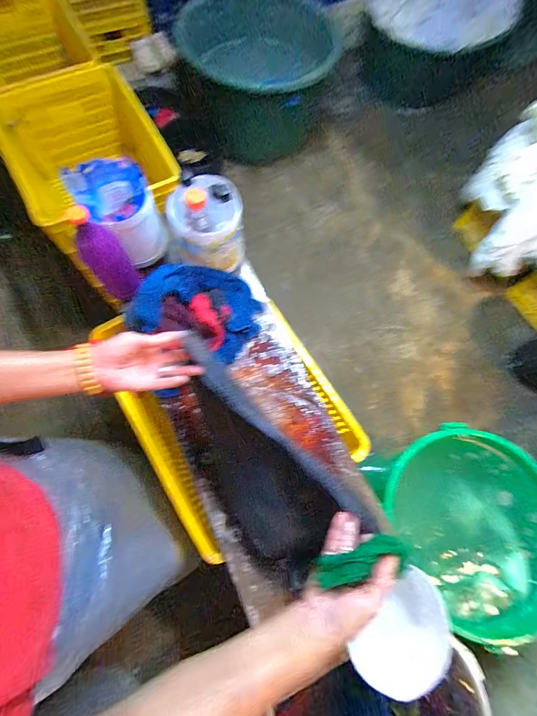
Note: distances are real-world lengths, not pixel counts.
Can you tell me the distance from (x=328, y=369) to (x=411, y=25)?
1.899 meters

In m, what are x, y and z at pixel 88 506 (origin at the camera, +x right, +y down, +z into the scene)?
(-0.308, 0.254, 0.535)

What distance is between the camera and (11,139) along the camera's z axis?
3.941ft

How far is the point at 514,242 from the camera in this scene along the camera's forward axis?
4.280ft

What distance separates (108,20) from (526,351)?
2.516 metres

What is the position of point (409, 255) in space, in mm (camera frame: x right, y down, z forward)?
(736, -533, 1635)

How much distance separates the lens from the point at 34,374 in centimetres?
39.5

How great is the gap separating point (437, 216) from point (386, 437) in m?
1.411

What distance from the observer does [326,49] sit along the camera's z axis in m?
1.475

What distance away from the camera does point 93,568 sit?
49.4 cm

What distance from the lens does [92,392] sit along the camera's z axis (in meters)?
0.430

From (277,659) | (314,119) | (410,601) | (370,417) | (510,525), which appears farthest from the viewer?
(314,119)

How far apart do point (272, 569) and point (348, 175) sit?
1989mm

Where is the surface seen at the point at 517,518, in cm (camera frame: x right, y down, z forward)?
(63.6, 40.9, 79.9)

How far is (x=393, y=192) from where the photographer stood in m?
1.933

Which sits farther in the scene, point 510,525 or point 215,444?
point 510,525

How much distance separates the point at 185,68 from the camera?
1.537 m

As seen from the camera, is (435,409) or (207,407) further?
(435,409)

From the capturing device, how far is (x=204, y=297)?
715 mm

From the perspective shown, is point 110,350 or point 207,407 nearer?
point 110,350

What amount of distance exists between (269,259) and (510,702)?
164.6 cm

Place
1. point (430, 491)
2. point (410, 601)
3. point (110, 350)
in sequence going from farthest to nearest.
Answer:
point (430, 491) > point (410, 601) > point (110, 350)

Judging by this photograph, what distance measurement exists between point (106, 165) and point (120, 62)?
1.704m
